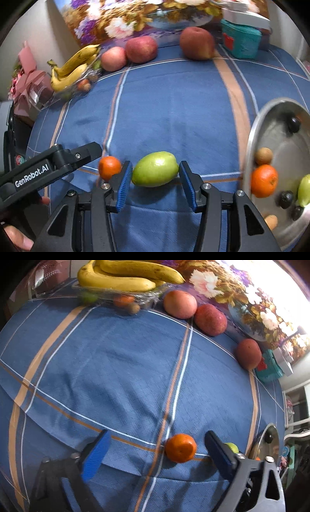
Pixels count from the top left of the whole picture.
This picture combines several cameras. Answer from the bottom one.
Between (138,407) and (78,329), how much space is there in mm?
165

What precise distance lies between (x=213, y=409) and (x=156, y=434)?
0.100 m

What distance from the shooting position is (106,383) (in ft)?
0.452

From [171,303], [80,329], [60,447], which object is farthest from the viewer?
[171,303]

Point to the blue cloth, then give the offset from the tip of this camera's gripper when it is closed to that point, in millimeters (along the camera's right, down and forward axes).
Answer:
(120, 368), offset (-48, -71, 18)

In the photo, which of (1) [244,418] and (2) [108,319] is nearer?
(2) [108,319]

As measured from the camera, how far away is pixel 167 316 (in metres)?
0.204

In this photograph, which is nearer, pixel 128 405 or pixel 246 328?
pixel 128 405

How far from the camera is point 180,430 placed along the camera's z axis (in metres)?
0.151

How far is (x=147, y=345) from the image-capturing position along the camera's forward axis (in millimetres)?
169

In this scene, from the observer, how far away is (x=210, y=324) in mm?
197

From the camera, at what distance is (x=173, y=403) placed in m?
0.158

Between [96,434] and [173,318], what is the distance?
246 millimetres

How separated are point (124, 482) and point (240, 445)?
211 mm

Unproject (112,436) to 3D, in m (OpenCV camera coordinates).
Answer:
(-0.050, 0.047, 0.125)

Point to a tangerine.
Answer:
(180, 447)

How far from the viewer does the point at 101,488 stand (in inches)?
3.98

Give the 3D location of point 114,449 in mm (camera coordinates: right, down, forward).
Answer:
(-49, 61, 121)

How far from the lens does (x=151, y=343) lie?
173mm
